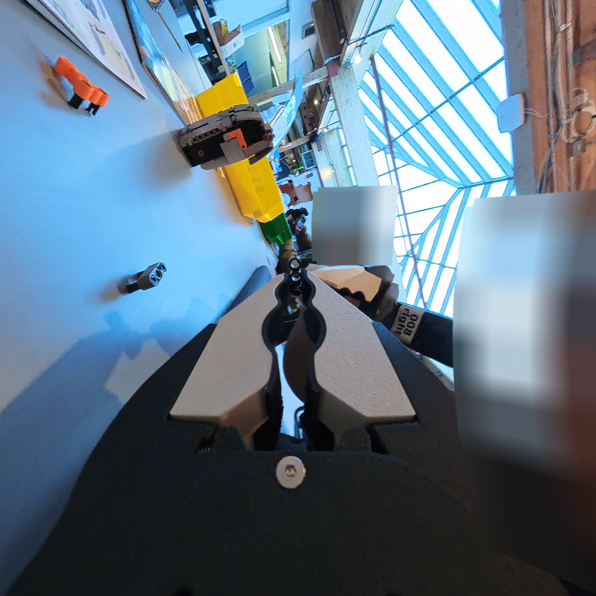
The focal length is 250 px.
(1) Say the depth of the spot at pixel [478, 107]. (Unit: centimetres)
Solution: about 483.1 centimetres
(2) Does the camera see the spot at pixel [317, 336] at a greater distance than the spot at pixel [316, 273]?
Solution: no
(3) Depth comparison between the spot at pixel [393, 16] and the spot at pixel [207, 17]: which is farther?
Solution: the spot at pixel [393, 16]
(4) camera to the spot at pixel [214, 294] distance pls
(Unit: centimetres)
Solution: about 26.5 centimetres
